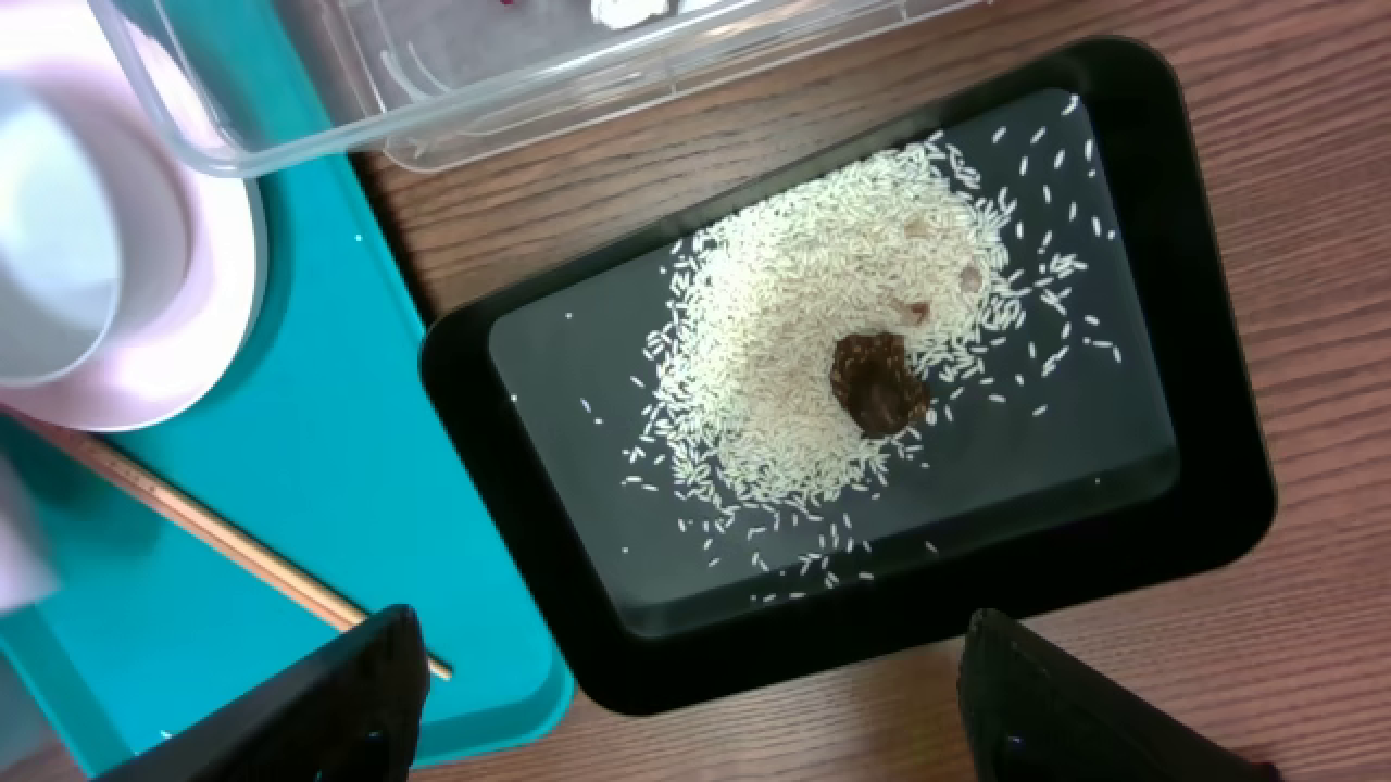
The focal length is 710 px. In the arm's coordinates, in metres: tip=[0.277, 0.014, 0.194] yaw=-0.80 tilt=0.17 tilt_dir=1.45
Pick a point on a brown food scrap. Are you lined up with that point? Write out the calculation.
Brown food scrap: pixel (876, 387)
Going straight down, the gripper lands at: (746, 331)
Error right in the image ≈ 0.052 m
Error up in the image ≈ -0.020 m
Image right, in the arm's axes = (cos(yaw), sin(yaw)) = (cos(-0.80), sin(-0.80)) = (0.697, -0.717)
Image up, in the arm's axes = (-sin(yaw), cos(yaw)) = (0.717, 0.697)
Move = error right × image right + error up × image up = 0.052 × (0.697, -0.717) + (-0.020) × (0.717, 0.697) = (0.022, -0.051) m
New position = tip + move = (0.277, 0.014) + (0.022, -0.051) = (0.299, -0.037) m
Distance to move = √(0.022² + (-0.051)²) = 0.056 m
Lined up (within 0.02 m)? 0.056 ≥ 0.02, so no
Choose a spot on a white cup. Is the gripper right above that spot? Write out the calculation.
White cup: pixel (90, 270)
Going straight down, the gripper lands at: (746, 331)
Error right in the image ≈ -0.293 m
Error up in the image ≈ 0.018 m
Image right, in the arm's axes = (cos(yaw), sin(yaw)) = (cos(-0.80), sin(-0.80)) = (0.697, -0.717)
Image up, in the arm's axes = (-sin(yaw), cos(yaw)) = (0.717, 0.697)
Move = error right × image right + error up × image up = -0.293 × (0.697, -0.717) + 0.018 × (0.717, 0.697) = (-0.191, 0.223) m
New position = tip + move = (0.277, 0.014) + (-0.191, 0.223) = (0.086, 0.237) m
Distance to move = √((-0.191)² + 0.223²) = 0.294 m
Lined up (within 0.02 m)? 0.294 ≥ 0.02, so no
